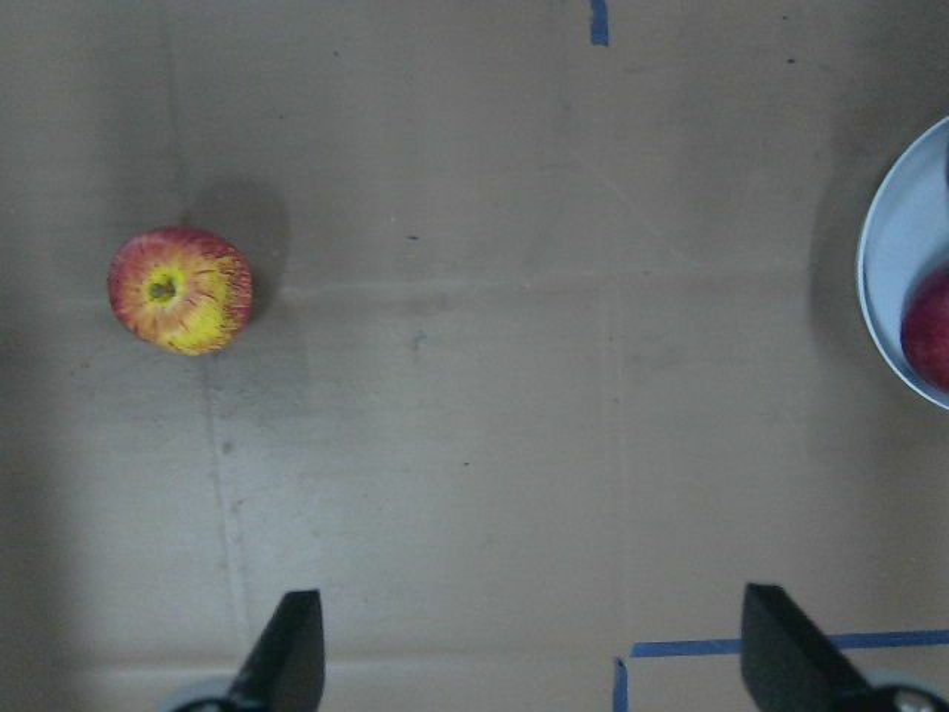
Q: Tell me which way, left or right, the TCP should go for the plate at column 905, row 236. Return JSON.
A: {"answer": "right"}
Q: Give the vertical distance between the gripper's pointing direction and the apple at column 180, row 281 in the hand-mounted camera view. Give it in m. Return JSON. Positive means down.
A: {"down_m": -0.079}
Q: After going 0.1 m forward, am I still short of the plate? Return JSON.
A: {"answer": true}
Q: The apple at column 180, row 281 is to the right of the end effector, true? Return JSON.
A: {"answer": false}
